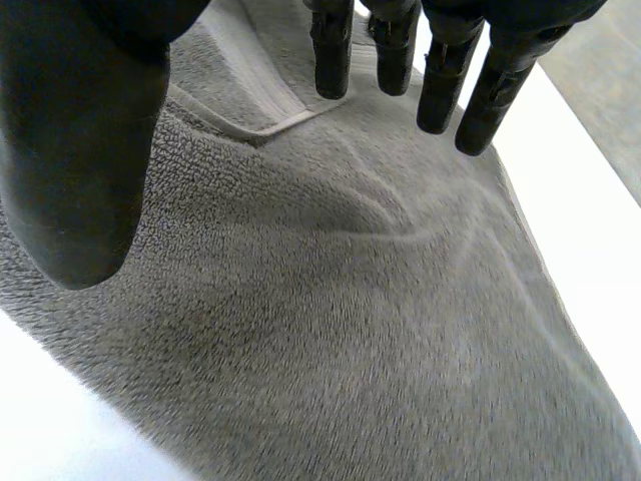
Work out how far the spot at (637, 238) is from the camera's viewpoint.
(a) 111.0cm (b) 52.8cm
b
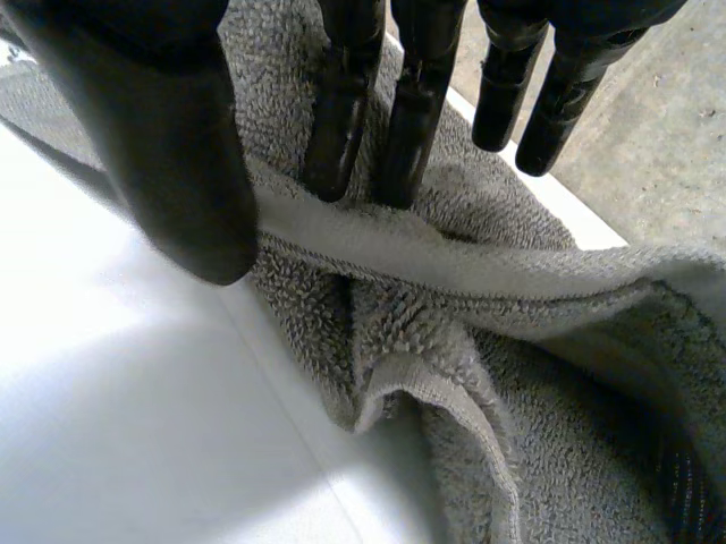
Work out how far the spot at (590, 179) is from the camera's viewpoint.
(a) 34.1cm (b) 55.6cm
b
